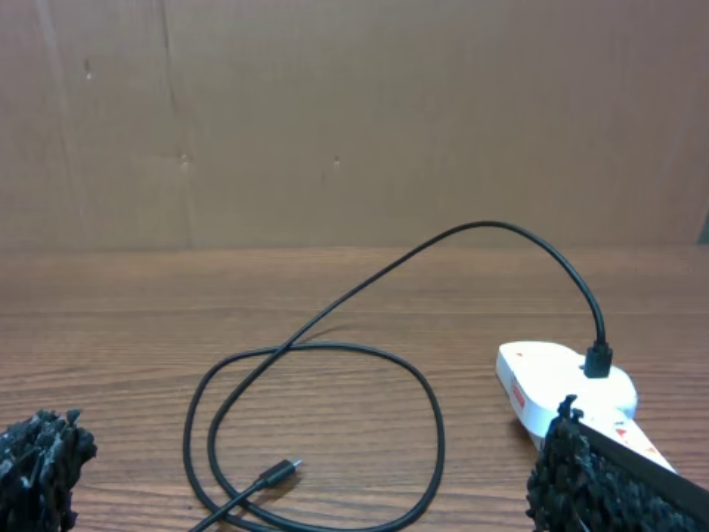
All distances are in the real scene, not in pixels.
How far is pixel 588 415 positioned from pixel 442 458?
94mm

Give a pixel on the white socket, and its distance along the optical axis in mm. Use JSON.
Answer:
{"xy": [556, 387], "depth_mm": 313}

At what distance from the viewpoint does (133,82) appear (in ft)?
1.778

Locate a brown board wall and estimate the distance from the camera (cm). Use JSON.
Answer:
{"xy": [316, 118], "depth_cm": 57.1}

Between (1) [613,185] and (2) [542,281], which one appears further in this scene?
(1) [613,185]

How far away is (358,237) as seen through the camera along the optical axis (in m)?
0.637

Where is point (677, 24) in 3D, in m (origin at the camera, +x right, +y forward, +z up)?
(0.347, 0.546, 0.261)

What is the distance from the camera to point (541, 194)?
0.624m

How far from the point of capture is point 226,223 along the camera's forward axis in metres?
0.620

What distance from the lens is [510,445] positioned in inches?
13.34

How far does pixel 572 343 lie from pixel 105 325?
17.47 inches

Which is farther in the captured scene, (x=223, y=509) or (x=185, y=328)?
(x=185, y=328)

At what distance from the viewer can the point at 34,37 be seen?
515mm

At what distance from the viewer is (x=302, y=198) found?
61.1cm

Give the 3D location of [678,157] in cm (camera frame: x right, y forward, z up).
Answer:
(39.0, 61.1, 13.1)

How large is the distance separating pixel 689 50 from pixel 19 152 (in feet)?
2.612

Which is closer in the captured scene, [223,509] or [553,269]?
[223,509]

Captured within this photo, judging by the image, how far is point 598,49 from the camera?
1.816 feet

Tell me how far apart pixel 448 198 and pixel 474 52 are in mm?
171
